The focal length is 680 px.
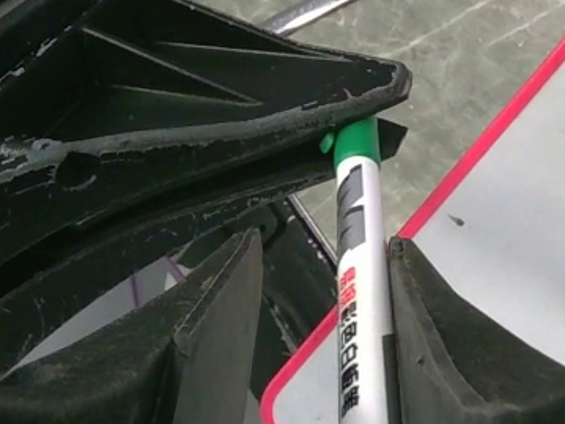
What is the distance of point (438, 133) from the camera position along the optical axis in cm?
48.2

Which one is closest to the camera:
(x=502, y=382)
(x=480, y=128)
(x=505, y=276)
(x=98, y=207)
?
(x=502, y=382)

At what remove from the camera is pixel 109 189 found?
149 mm

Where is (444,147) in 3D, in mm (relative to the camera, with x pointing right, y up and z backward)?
(116, 46, -478)

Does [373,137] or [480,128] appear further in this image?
[480,128]

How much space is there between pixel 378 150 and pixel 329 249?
37.1cm

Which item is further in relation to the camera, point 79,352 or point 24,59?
point 24,59

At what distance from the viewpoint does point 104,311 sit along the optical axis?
66.0 cm

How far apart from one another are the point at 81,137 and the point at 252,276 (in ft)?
0.20

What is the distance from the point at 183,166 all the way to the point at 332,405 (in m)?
0.20

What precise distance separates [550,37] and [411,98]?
107 mm

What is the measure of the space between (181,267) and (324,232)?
0.15 m

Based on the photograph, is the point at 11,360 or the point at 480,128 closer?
the point at 11,360

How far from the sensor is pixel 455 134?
0.47m

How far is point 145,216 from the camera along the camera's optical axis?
16.1 cm

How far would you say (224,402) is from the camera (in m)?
0.10

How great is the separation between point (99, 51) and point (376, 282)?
9.3 cm

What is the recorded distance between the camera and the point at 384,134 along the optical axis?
172 millimetres

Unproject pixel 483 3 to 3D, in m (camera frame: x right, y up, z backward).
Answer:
(0.143, 0.147, -0.464)

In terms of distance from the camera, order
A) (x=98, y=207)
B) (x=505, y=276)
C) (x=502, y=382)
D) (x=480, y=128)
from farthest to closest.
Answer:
(x=480, y=128), (x=505, y=276), (x=98, y=207), (x=502, y=382)

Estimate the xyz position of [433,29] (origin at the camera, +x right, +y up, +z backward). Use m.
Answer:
(0.111, 0.134, -0.485)

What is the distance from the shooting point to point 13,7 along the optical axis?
0.16 meters

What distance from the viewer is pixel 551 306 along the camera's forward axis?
0.962 ft
